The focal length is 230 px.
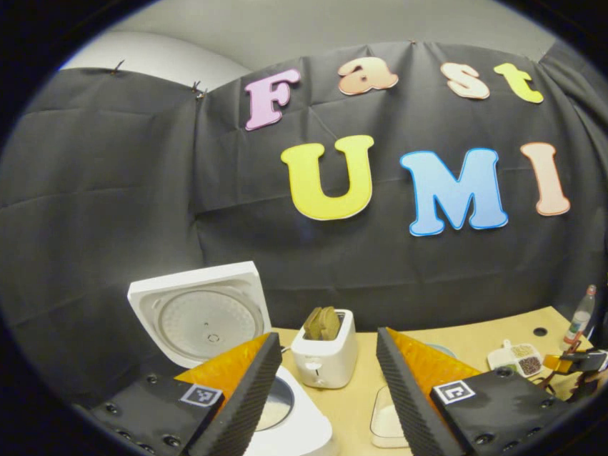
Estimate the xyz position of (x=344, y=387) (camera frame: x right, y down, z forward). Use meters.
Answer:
(0.097, 0.476, 0.459)

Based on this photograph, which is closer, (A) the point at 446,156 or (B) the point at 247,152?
(A) the point at 446,156

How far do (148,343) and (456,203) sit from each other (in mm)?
1290

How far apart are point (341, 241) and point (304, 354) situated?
17.94 inches

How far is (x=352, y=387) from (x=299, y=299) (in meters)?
0.462

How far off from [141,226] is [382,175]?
948mm

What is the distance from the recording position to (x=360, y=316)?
775mm

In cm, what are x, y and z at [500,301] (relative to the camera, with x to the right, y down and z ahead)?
(69.1, 29.3, 54.5)

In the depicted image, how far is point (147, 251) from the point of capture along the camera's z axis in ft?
2.539

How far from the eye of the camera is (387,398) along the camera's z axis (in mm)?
375

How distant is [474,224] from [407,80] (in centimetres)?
65.9

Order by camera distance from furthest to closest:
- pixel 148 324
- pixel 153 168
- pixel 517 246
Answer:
pixel 153 168 > pixel 517 246 > pixel 148 324

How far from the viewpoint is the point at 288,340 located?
2.502ft

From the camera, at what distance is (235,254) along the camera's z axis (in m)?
0.981

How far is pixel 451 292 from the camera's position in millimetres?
634

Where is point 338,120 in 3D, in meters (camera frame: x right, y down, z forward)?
(0.123, -0.473, 0.787)

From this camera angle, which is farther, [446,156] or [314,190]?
[314,190]

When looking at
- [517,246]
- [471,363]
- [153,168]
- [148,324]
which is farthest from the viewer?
[153,168]

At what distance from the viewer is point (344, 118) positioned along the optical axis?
776 millimetres

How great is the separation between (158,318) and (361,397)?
0.504 meters

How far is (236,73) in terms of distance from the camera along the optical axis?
1.815 m

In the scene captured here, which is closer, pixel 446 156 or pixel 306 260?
pixel 446 156

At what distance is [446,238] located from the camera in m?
0.636
